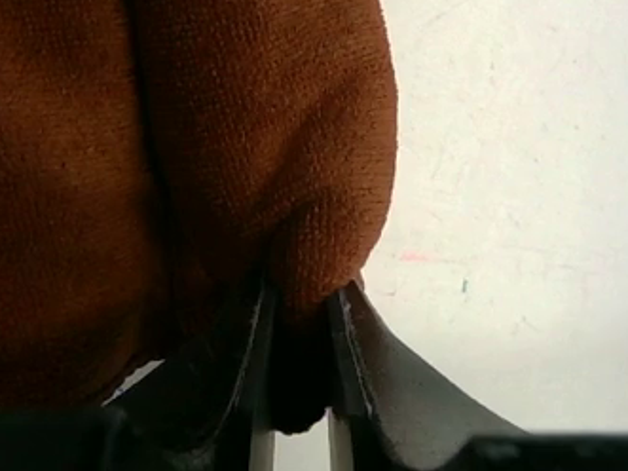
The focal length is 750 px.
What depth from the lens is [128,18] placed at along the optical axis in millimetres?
133

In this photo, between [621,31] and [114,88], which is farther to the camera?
[621,31]

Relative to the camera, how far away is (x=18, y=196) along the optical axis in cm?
12.3

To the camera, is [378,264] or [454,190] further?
[454,190]

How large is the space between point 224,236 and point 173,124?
2.3 cm

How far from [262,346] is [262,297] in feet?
0.04

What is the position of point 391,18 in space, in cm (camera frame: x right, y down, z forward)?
(2.3, -6.4, 21.7)

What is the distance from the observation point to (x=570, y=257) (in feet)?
1.05

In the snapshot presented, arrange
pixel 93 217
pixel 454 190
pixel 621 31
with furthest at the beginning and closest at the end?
pixel 621 31 → pixel 454 190 → pixel 93 217

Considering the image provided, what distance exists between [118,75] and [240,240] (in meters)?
0.04

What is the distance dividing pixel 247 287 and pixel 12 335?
0.134ft

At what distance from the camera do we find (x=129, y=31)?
0.439 feet

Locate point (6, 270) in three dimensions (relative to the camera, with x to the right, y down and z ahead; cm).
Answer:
(-5.2, 0.6, 12.5)

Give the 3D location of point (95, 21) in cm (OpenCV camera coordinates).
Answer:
(-3.9, -3.8, 13.0)

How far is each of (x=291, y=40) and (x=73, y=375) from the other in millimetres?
73

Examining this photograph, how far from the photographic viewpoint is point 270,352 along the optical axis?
0.14m

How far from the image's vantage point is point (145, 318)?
149 millimetres

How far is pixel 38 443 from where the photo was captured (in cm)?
4.1

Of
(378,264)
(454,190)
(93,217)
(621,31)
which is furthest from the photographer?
(621,31)

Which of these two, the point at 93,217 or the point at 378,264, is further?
the point at 378,264

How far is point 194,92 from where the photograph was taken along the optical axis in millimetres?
131

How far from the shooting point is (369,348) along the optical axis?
0.357ft
